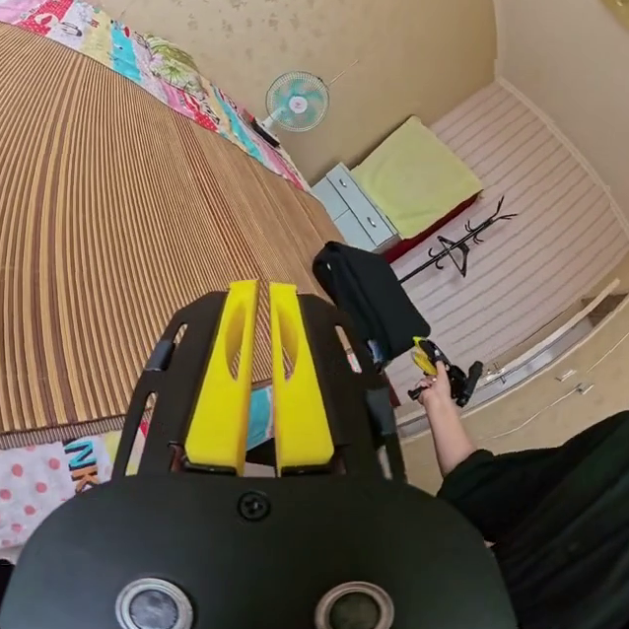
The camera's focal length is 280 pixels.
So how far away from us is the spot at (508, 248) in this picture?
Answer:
257 cm
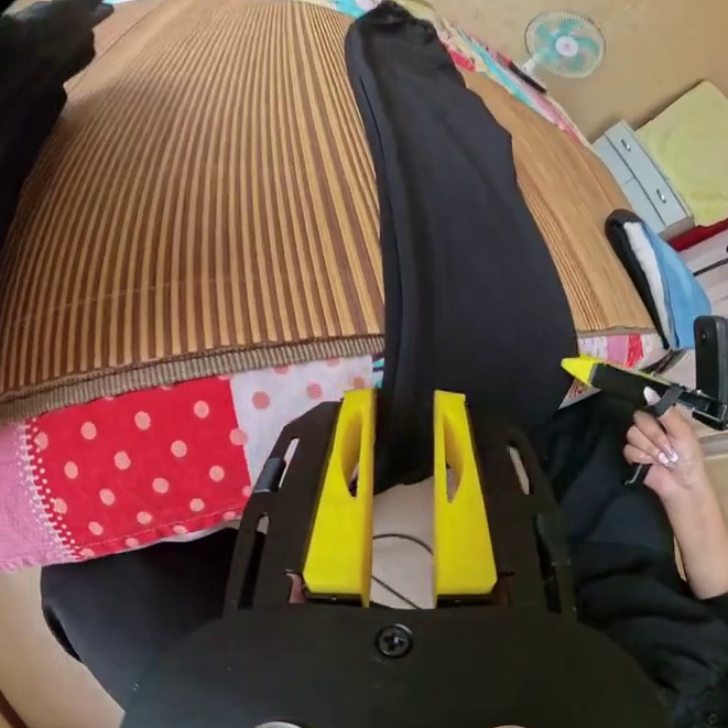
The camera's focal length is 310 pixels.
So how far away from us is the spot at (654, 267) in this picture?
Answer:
65 cm
